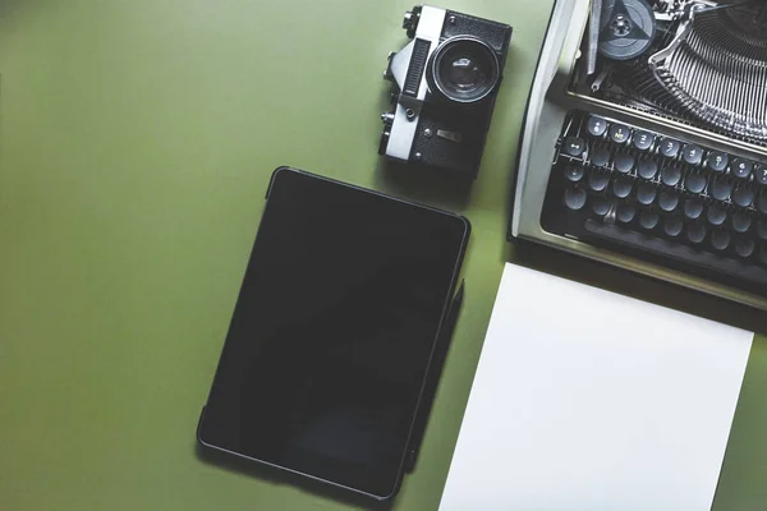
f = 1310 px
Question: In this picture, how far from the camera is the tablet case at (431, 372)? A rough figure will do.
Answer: About 112 cm.

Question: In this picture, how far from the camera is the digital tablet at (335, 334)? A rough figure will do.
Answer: About 112 cm.

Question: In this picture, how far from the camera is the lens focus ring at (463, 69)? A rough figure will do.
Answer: About 107 cm.

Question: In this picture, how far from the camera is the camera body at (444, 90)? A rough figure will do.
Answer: About 105 cm.

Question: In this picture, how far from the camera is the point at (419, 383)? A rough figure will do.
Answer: About 111 cm.

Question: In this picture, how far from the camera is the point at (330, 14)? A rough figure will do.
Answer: About 113 cm.

